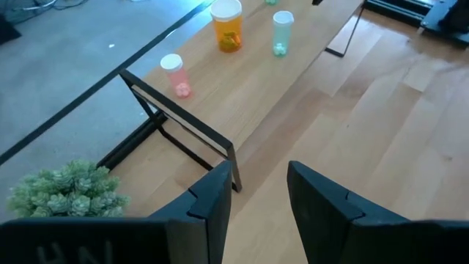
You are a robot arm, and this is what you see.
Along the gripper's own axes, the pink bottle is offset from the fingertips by 88 millimeters to the left, 26 millimeters up and 207 millimeters forward.
